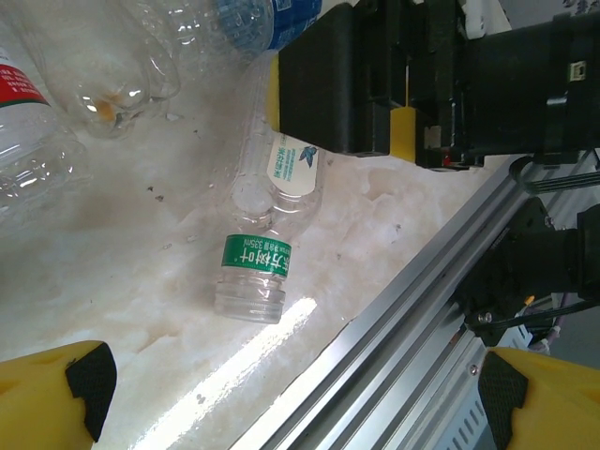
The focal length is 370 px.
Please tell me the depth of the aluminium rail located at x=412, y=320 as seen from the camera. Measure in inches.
12.7 in

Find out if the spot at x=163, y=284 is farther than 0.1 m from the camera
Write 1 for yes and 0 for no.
1

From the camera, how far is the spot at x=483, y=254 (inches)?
15.1 in

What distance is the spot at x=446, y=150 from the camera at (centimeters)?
16.0 cm

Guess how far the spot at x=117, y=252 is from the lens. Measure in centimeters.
21.2 cm

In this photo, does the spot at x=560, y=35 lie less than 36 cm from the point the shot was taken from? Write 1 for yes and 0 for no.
1

